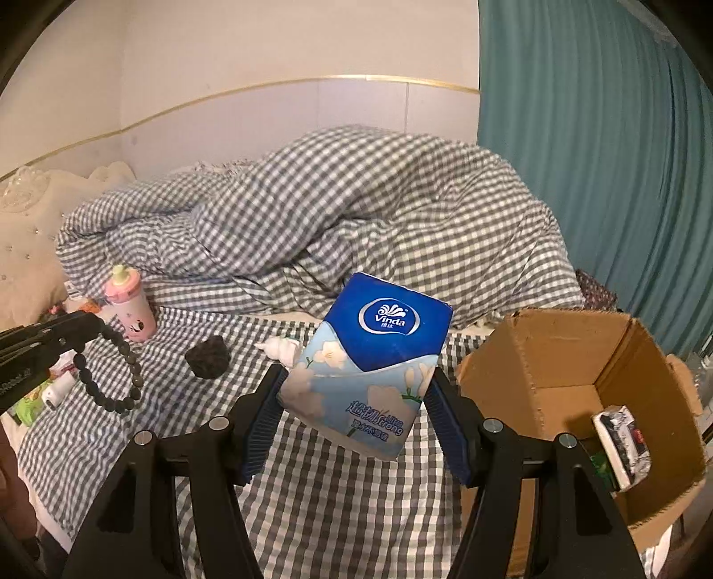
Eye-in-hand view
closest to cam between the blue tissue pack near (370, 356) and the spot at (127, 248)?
The blue tissue pack near (370, 356).
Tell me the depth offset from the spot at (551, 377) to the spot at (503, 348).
-6cm.
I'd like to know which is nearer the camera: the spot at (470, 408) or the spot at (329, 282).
The spot at (470, 408).
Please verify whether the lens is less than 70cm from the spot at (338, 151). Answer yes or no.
Yes.
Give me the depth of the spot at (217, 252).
45cm.
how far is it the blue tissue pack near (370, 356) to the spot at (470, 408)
4cm.
